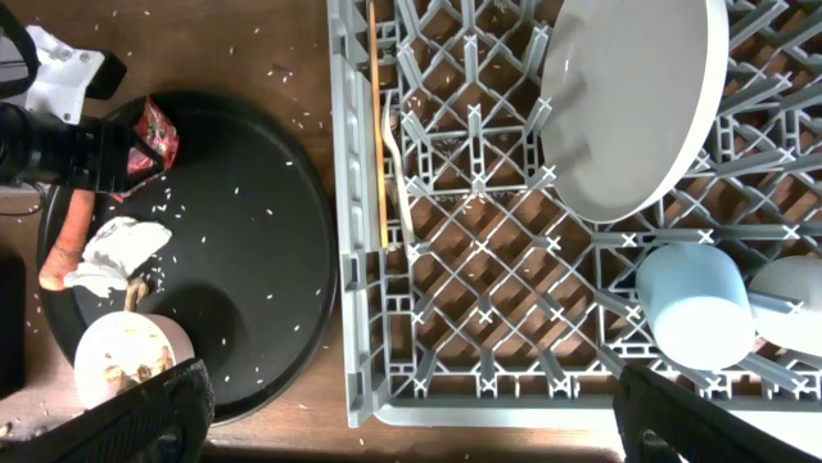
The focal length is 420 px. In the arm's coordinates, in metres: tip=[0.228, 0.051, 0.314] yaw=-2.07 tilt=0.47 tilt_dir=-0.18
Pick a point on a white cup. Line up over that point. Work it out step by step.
White cup: at (691, 293)
Going straight down, the gripper lands at: (461, 273)
Gap right in the picture: about 0.163 m
Gap up in the picture: about -0.004 m
Picture right, in the arm's axes = (cos(yaw), sin(yaw)) = (cos(-2.07), sin(-2.07)) = (-0.479, -0.878)
Picture up, in the arm's axes = (-sin(yaw), cos(yaw)) = (0.878, -0.479)
Move = gap right * picture right + gap up * picture up = 0.163 * (-0.479, -0.878) + (-0.004) * (0.878, -0.479) = (-0.082, -0.141) m
Goal = tip + move = (0.228, 0.051) + (-0.082, -0.141) = (0.146, -0.090) m
Length of the move = sqrt((-0.082)^2 + (-0.141)^2) = 0.163 m
Already lined up (within 0.02 m)? 0.163 >= 0.02, so no
